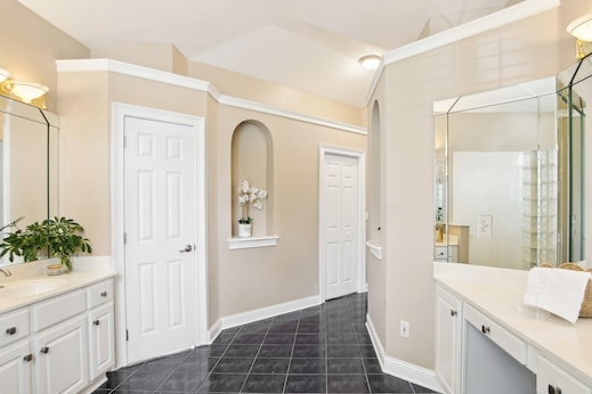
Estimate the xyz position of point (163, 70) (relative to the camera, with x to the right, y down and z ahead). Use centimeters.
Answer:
(-125, -121, 302)

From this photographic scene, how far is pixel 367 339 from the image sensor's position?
2924 mm

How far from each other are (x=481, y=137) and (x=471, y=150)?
11 centimetres

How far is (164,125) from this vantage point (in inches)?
112

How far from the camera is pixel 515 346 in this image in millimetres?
1179

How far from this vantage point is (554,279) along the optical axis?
1.23 metres

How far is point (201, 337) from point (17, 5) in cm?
303

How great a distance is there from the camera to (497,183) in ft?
6.37

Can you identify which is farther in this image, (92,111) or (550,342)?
(92,111)

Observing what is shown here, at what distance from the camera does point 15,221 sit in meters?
2.29

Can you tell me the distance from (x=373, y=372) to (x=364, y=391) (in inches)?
10.5

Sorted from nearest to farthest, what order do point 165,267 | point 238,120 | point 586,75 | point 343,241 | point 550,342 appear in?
point 550,342 < point 586,75 < point 165,267 < point 238,120 < point 343,241

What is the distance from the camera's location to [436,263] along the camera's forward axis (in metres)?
2.13

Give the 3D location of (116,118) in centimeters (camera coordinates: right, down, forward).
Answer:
(-149, -65, 265)

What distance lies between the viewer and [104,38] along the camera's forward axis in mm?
2875

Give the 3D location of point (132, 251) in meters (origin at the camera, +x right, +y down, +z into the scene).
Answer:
(-1.40, 0.48, 2.67)

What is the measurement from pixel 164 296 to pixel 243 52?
8.91 ft

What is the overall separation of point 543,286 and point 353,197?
327 cm

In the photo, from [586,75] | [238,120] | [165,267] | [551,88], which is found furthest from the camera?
[238,120]

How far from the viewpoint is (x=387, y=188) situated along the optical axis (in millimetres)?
2340

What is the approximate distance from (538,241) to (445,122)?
101 centimetres

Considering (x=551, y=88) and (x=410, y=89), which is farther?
(x=410, y=89)

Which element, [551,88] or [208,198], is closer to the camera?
[551,88]
